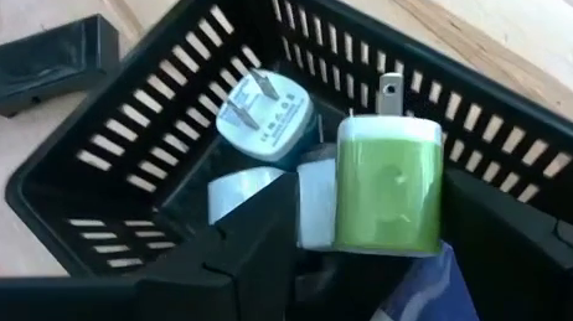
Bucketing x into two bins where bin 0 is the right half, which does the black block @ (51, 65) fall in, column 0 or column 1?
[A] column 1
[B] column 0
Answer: A
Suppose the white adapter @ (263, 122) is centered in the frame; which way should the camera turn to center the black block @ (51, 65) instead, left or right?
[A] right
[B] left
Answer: B
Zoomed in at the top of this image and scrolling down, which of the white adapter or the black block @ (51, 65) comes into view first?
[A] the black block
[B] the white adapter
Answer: A
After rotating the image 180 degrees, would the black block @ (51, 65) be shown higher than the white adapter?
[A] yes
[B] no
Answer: B
